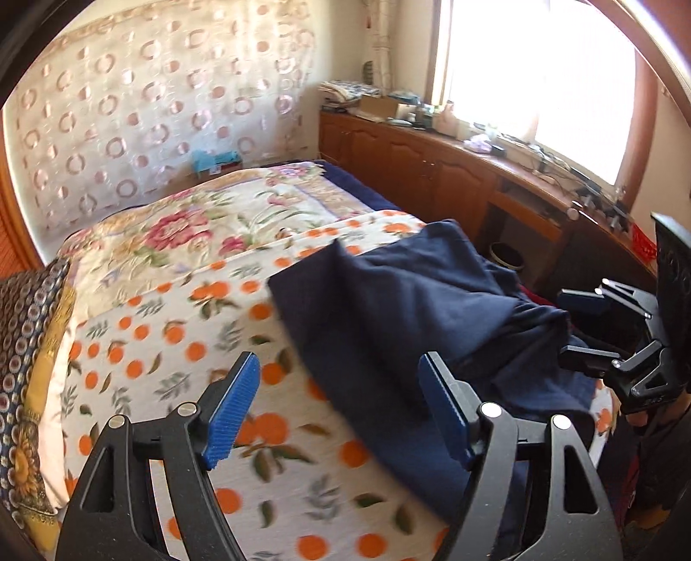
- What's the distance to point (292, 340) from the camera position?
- about 23.8 cm
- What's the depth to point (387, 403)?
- about 20.1 cm
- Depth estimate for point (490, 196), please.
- about 113.8 cm
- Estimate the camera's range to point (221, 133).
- about 149.6 cm
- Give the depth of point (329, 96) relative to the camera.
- about 165.1 cm
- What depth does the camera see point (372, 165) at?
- about 167.6 cm
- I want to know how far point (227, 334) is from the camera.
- about 23.9 cm
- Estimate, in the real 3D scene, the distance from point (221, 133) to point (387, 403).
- about 195.7 cm
